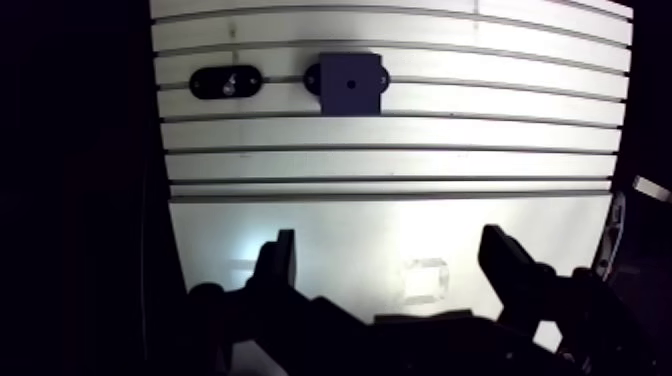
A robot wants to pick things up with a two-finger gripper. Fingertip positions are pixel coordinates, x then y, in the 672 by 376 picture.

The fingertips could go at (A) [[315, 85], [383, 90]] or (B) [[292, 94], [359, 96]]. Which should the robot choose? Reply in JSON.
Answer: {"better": "A", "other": "finger_hits_object"}

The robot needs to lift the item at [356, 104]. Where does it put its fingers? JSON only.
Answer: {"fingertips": [[314, 82], [384, 83]]}

